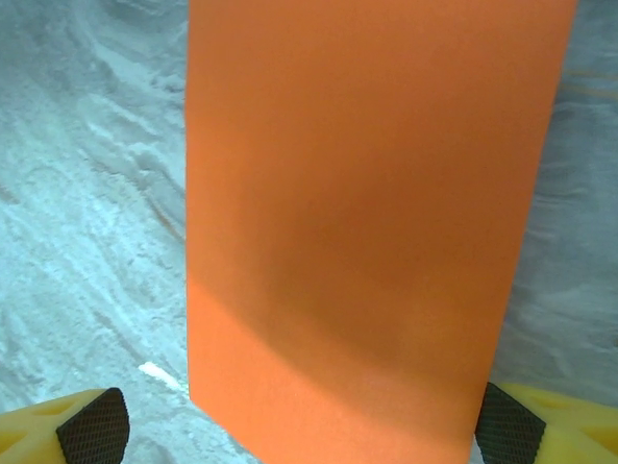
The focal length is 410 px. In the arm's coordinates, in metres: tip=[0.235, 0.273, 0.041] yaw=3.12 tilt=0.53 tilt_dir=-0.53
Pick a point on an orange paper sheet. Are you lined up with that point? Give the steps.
Orange paper sheet: pixel (365, 136)
Going straight down, the gripper lands at: (339, 360)
Gap right in the picture ≈ 0.008 m
Gap up in the picture ≈ 0.061 m
Picture right, in the arm's axes = (cos(yaw), sin(yaw)) = (cos(3.12), sin(3.12)) = (-1.000, 0.022)
Picture up, in the arm's axes = (-sin(yaw), cos(yaw)) = (-0.022, -1.000)
Move = gap right · picture right + gap up · picture up = 0.008 · (-1.000, 0.022) + 0.061 · (-0.022, -1.000) = (-0.009, -0.061) m
New position = tip + move = (0.235, 0.273) + (-0.009, -0.061) = (0.226, 0.212) m
Length of the move = √((-0.009)² + (-0.061)²) = 0.062 m
Lined up (within 0.02 m)? 0.062 ≥ 0.02, so no
